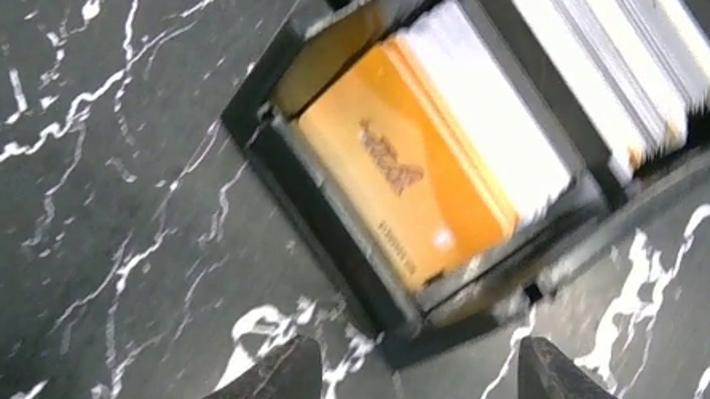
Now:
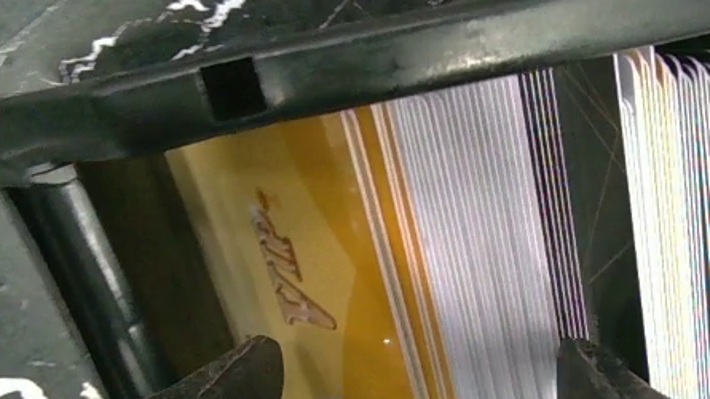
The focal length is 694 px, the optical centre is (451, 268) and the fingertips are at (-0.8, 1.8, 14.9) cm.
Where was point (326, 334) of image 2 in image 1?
[420, 185]
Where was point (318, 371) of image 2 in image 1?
[424, 214]
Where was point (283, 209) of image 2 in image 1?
[375, 122]
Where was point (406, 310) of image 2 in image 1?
[455, 142]
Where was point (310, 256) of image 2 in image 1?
[396, 139]
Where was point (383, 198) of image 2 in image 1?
[420, 86]
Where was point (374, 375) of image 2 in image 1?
[453, 191]
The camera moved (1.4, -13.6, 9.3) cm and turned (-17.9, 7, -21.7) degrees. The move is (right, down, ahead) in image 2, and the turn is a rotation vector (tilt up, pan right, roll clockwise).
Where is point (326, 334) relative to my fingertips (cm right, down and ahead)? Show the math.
In image 1: (420, 185)
Lens distortion: small
Corrected for the turn = (420, 185) rotated by (17.9, -7, 21.7) degrees = (409, -72)
Shift in y = -72 − 334 = -406 px
Pixels from centre = -72 − 268 = -340 px
Depth = (focal length × move down − pixels from centre × move ahead) ÷ shift = (694 × (-13.6) − (-340) × 9.3) ÷ (-406) = (-9438.4 − (-3162)) ÷ (-406) = -6276.4 ÷ (-406) = 15.5 cm
Right of the camera = (x − centre x) × depth ÷ focal length = (326 − 451) × 15.5 ÷ 694 = -2.8 cm
Down from the camera = (y − centre y) × depth ÷ focal length = (334 − 268) × 15.5 ÷ 694 = 1.5 cm
Offset = (right, down, depth) − fingertips = (-2.8, 1.5, 15.5) − (-0.8, 1.8, 14.9) = (-2.0, -0.3, 0.6) cm
Between the fingers? maybe
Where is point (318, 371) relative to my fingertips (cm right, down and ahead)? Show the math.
In image 1: (424, 214)
Lens distortion: small
Corrected for the turn = (424, 214) rotated by (17.9, -7, 21.7) degrees = (402, -38)
Shift in y = -38 − 371 = -409 px
Pixels from centre = -38 − 268 = -306 px
Depth = (focal length × move down − pixels from centre × move ahead) ÷ shift = (694 × (-13.6) − (-306) × 9.3) ÷ (-409) = (-9438.4 − (-2845.8)) ÷ (-409) = -6592.6 ÷ (-409) = 16.1 cm
Right of the camera = (x − centre x) × depth ÷ focal length = (318 − 451) × 16.1 ÷ 694 = -3.1 cm
Down from the camera = (y − centre y) × depth ÷ focal length = (371 − 268) × 16.1 ÷ 694 = 2.4 cm
Offset = (right, down, depth) − fingertips = (-3.1, 2.4, 16.1) − (-0.8, 1.8, 14.9) = (-2.3, 0.6, 1.2) cm
Between the fingers? maybe
